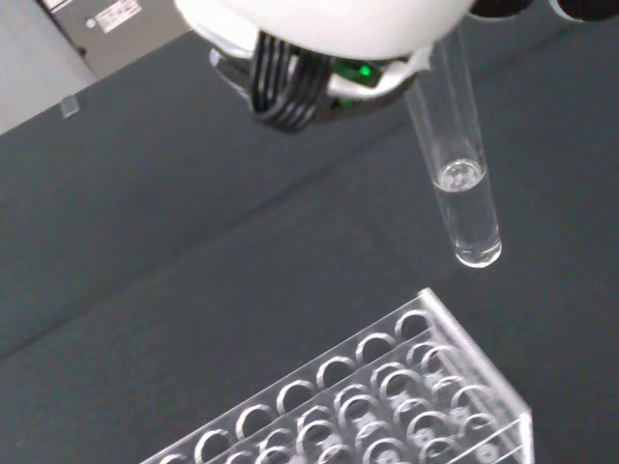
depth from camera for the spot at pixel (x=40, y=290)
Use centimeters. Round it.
Maybe 51 cm.
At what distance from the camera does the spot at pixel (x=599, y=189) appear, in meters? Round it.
Approximately 0.41 m.
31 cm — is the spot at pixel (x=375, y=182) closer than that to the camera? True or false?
False.
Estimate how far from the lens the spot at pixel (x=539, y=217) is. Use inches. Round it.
Roughly 16 in from the viewpoint.
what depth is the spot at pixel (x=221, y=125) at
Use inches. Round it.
The camera is 23 in from the spot at pixel (x=221, y=125).
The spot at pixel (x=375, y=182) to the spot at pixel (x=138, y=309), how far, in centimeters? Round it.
approx 21 cm
